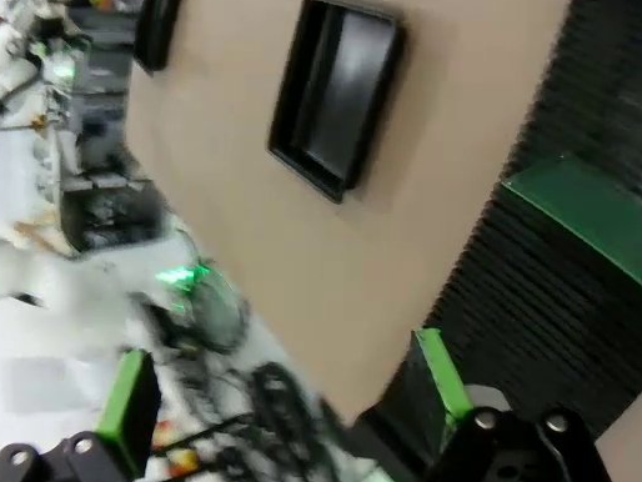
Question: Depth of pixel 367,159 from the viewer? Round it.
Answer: 0.44 m.

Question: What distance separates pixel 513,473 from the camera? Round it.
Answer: 0.09 m.

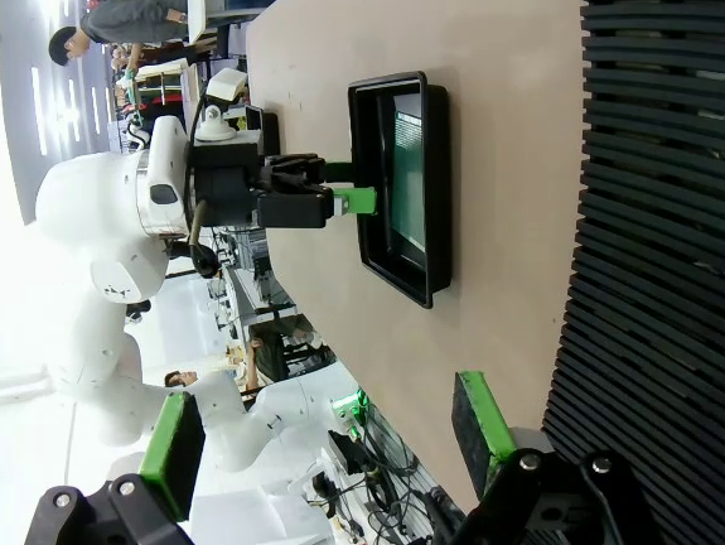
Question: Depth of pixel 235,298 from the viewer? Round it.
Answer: 2.59 m.

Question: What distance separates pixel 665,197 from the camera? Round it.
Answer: 0.17 m.

